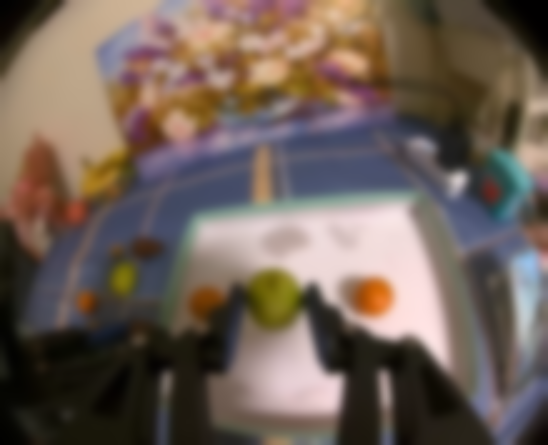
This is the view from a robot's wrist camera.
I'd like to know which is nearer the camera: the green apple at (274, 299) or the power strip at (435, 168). Comparing the green apple at (274, 299) with the power strip at (435, 168), the nearer to the camera is the green apple.
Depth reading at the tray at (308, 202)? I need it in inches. The distance between the lens and the tray at (308, 202) is 9.2 inches.
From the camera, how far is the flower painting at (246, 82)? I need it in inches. Relative to the camera, the flower painting at (246, 82) sits at a depth of 12.1 inches.
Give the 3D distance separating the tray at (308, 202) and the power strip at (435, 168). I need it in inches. The actual distance between the tray at (308, 202) and the power strip at (435, 168) is close to 8.3 inches.
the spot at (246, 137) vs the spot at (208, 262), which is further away Measured from the camera, the farther of the spot at (246, 137) and the spot at (208, 262) is the spot at (246, 137).
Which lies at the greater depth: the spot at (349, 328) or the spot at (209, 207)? Of the spot at (349, 328) and the spot at (209, 207), the one with the larger depth is the spot at (209, 207).
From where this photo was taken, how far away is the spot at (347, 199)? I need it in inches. The spot at (347, 199) is at a depth of 8.8 inches.
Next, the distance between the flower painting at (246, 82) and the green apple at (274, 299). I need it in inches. distance from the flower painting at (246, 82) to the green apple at (274, 299) is roughly 14.8 inches
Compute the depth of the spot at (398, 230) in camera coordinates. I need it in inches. The spot at (398, 230) appears at a camera distance of 8.4 inches.
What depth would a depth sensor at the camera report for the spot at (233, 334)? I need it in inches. The spot at (233, 334) appears at a camera distance of 3.2 inches.
